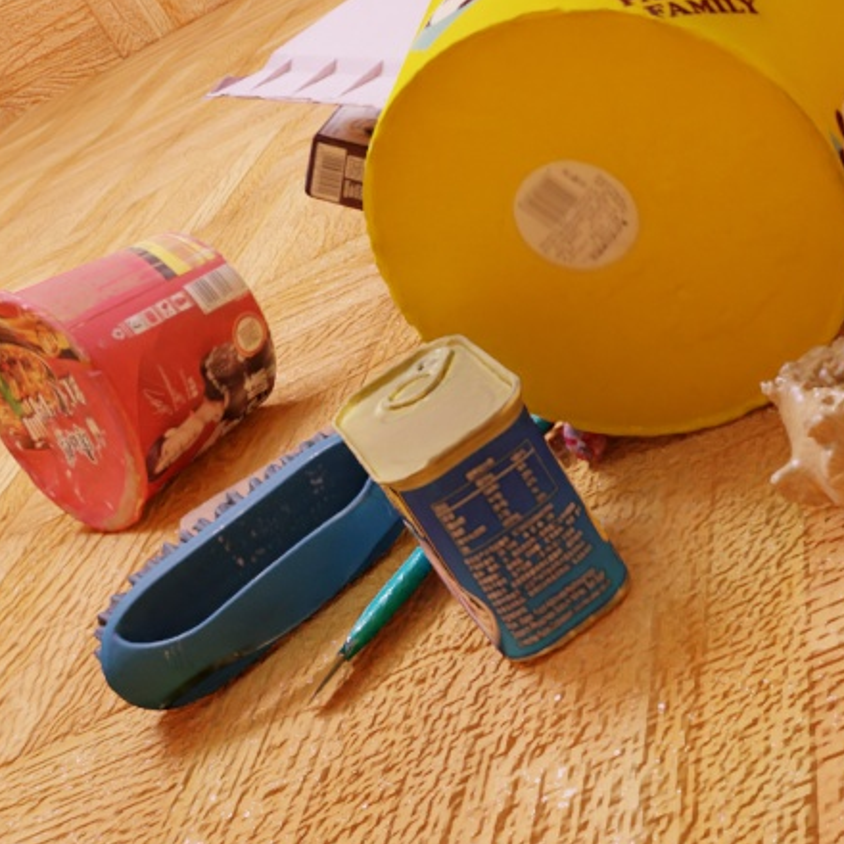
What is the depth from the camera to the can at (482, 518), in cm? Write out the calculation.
Edge pixels: (399, 360), (583, 628)
Actual size parallel to the image plane ≈ 11.3 cm
Size in the image = √((583 − 399)² + (628 − 360)²) = 325 px
Focal length ≈ 1760 px
Depth = focal length × actual size / size in the image = 1760 × 11.3 / 325 = 61.2 cm
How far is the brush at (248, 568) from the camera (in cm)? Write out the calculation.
Edge pixels: (107, 684), (365, 470)
Actual size parallel to the image plane ≈ 13.0 cm
Size in the image = √((365 − 107)² + (684 − 470)²) = 335 px
Depth = focal length × actual size / size in the image = 1760 × 13.0 / 335 = 68.3 cm
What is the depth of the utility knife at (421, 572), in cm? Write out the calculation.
Edge pixels: (543, 417), (310, 698)
Actual size parallel to the image plane ≈ 14.0 cm
Size in the image = √((543 − 310)² + (698 − 417)²) = 365 px
Depth = focal length × actual size / size in the image = 1760 × 14.0 / 365 = 67.5 cm
